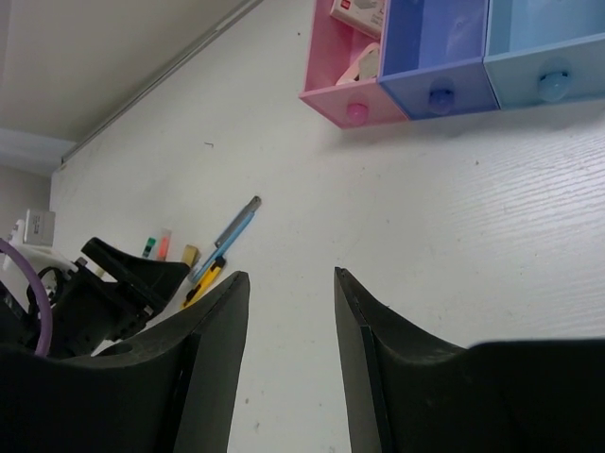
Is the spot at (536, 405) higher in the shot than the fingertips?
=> No.
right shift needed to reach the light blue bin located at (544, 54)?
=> Yes.
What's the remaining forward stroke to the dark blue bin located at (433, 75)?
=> 6.7 in.
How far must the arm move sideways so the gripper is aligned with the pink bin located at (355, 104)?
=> 2.0 in to the right.
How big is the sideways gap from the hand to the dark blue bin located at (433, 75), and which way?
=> 3.8 in to the right.
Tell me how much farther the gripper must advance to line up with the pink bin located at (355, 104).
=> 8.3 in.
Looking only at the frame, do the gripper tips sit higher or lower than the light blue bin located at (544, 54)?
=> Lower.
